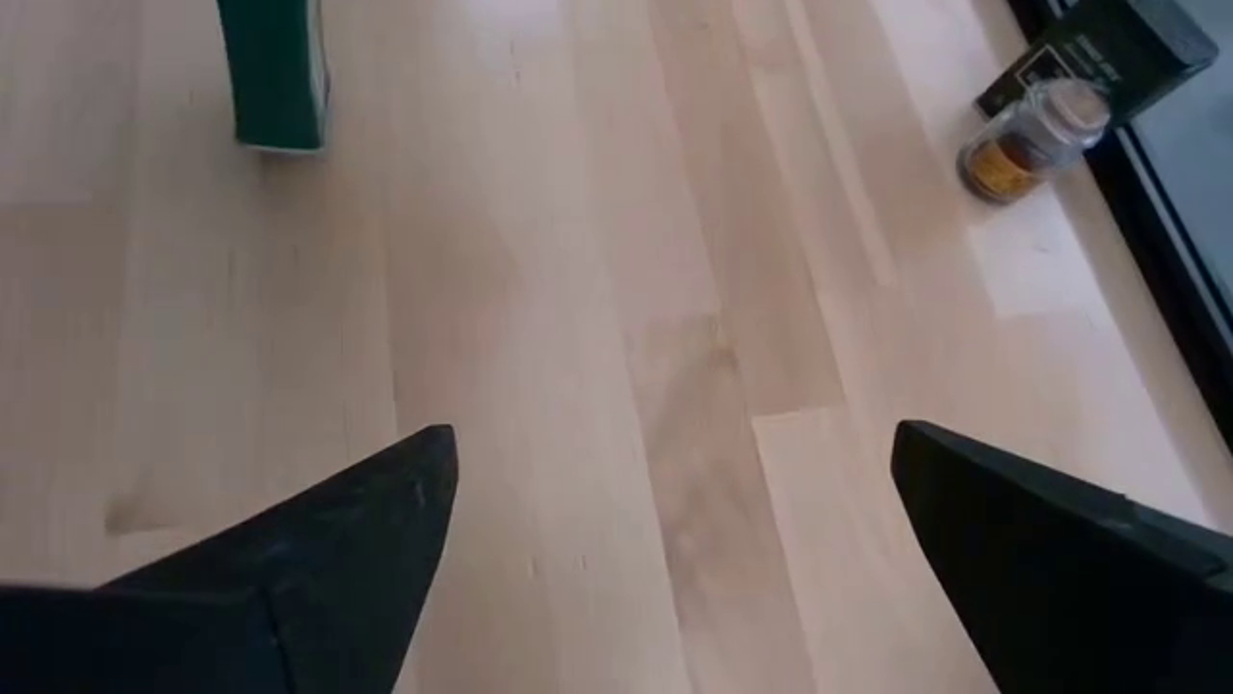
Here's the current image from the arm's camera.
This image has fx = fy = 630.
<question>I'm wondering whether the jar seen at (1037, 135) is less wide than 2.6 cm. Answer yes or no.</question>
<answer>No.</answer>
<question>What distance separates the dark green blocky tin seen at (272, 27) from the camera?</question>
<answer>Around 21 cm.</answer>
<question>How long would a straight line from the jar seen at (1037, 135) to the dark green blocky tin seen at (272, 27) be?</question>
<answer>Around 32 cm.</answer>
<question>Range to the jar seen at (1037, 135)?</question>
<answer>Around 29 cm.</answer>
